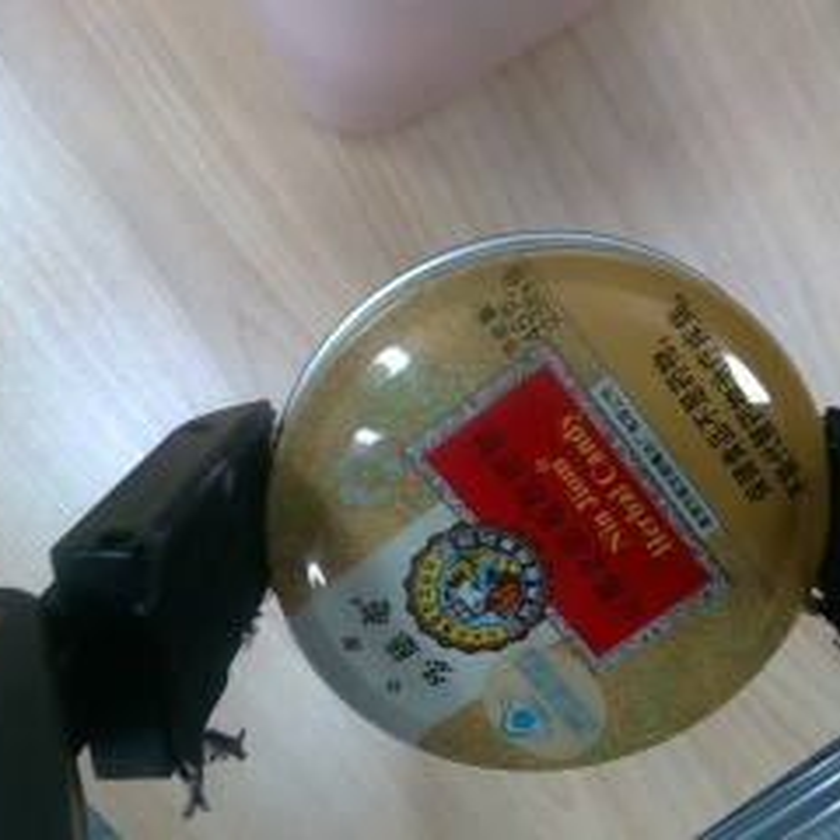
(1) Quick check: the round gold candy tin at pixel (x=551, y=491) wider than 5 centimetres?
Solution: Yes.
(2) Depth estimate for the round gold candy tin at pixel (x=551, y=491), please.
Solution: ~86 millimetres.
